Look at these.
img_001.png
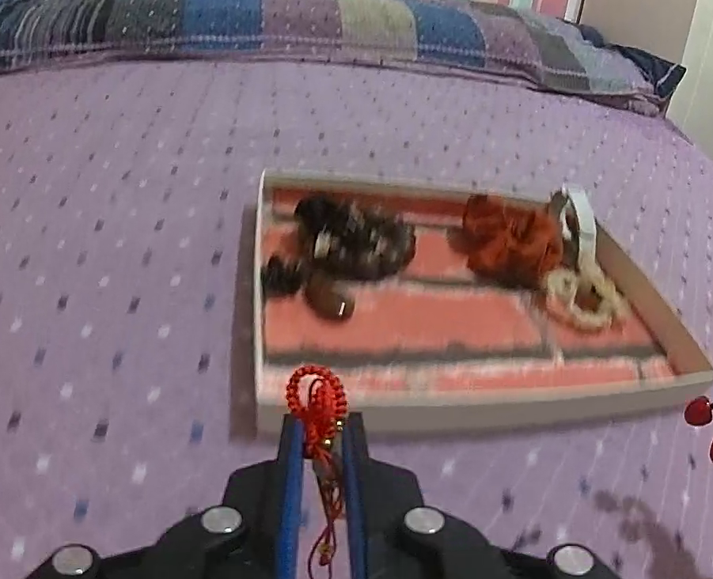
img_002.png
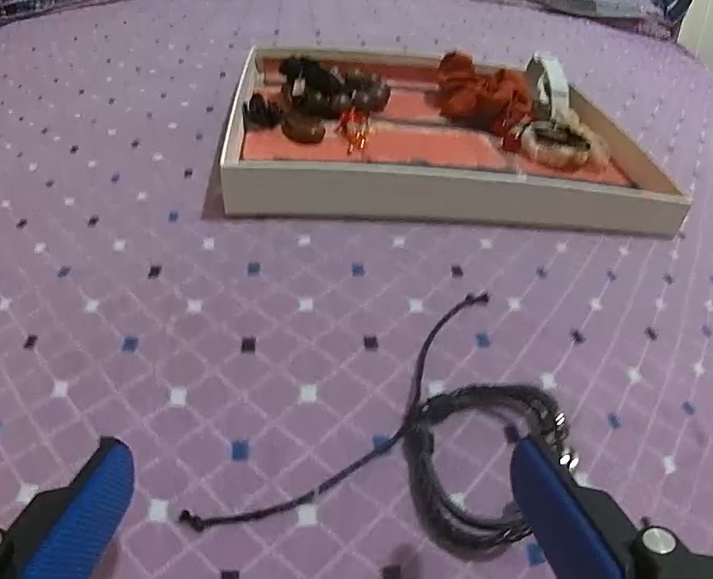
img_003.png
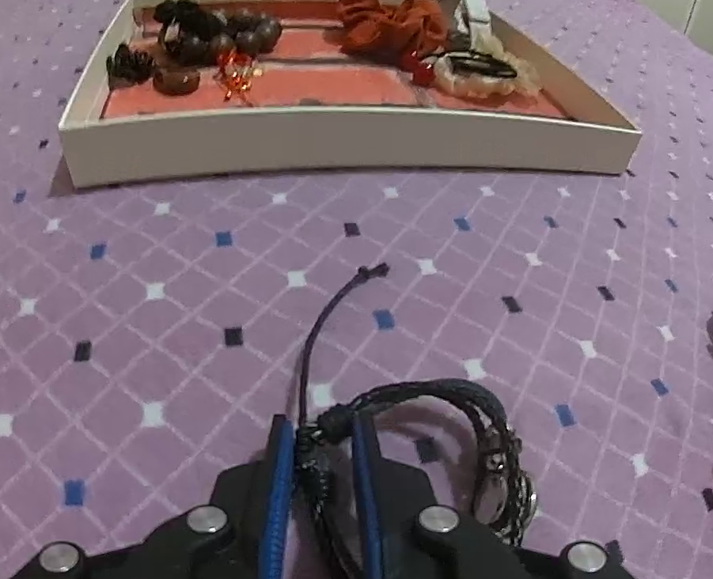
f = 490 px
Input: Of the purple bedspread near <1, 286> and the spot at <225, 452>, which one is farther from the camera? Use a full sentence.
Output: Depth comparison of the spot at <225, 452> and the purple bedspread near <1, 286>: the farther is the purple bedspread near <1, 286>.
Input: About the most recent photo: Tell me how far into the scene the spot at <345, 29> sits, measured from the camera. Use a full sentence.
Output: By my estimate, the spot at <345, 29> is 0.349 metres from the camera.
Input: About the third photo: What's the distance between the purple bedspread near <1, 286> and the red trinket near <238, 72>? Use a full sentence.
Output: From the purple bedspread near <1, 286> to the red trinket near <238, 72> it is 0.201 metres.
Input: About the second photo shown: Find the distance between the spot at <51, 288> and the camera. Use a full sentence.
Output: The distance from the camera to the spot at <51, 288> is 0.220 metres.
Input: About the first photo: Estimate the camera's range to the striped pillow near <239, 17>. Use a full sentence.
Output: The striped pillow near <239, 17> has a depth from the camera of 0.855 metres.
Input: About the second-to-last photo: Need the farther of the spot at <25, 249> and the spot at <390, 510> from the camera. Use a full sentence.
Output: Seen from the camera, of the spot at <25, 249> and the spot at <390, 510> the further one is the spot at <25, 249>.
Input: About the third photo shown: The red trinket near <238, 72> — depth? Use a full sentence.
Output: In camera coordinates, the red trinket near <238, 72> has a depth of 0.287 metres.
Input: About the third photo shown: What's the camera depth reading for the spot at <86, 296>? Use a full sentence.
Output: From the lens, the spot at <86, 296> is about 0.163 metres away.
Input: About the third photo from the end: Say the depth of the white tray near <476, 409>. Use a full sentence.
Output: The white tray near <476, 409> lies at roughly 0.250 metres from the camera.
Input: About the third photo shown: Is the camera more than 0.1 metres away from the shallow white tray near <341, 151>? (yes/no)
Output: yes
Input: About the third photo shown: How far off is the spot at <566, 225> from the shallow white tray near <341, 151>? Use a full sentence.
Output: A string stretched from the shallow white tray near <341, 151> to the spot at <566, 225> would measure 0.121 metres.
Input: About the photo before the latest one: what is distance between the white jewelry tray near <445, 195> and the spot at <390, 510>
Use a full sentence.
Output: The 3D distance between the white jewelry tray near <445, 195> and the spot at <390, 510> comes to 0.183 metres.
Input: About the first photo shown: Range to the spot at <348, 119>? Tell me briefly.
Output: The depth of the spot at <348, 119> is 0.639 metres.
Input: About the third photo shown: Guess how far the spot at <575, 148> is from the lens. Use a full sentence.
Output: Along the camera's viewing axis, the spot at <575, 148> is 0.260 metres out.
